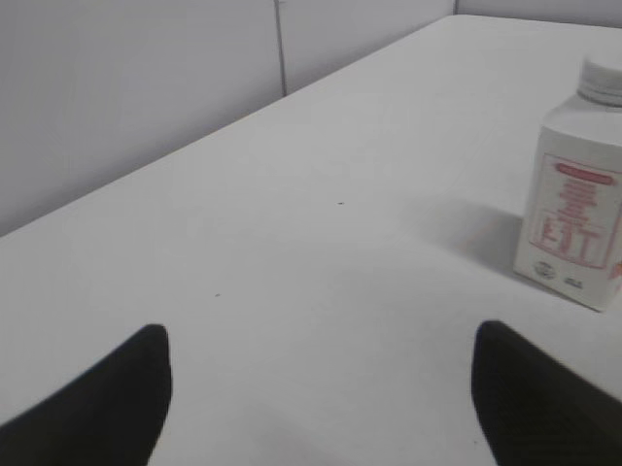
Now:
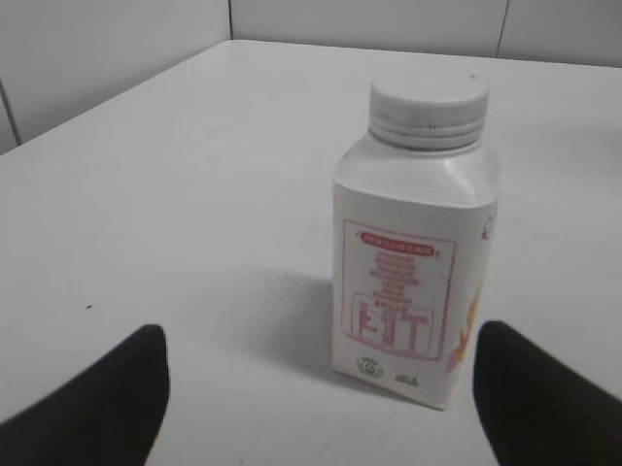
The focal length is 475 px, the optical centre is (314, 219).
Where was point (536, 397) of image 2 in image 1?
on the gripper
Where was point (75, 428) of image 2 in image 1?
on the gripper
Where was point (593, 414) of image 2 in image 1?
on the gripper
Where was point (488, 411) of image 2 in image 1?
on the gripper
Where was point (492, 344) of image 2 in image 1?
on the gripper
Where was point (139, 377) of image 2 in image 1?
on the gripper
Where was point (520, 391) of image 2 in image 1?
on the gripper
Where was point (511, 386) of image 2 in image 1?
on the gripper
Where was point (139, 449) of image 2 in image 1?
on the gripper
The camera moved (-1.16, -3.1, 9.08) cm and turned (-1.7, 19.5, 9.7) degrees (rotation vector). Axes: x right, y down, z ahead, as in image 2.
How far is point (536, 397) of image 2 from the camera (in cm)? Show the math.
Match in image 1: it moves with the camera, so can't triangulate
Estimated depth ≈ 9.0 cm
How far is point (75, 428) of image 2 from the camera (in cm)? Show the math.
Match in image 1: it moves with the camera, so can't triangulate
Estimated depth ≈ 7.7 cm
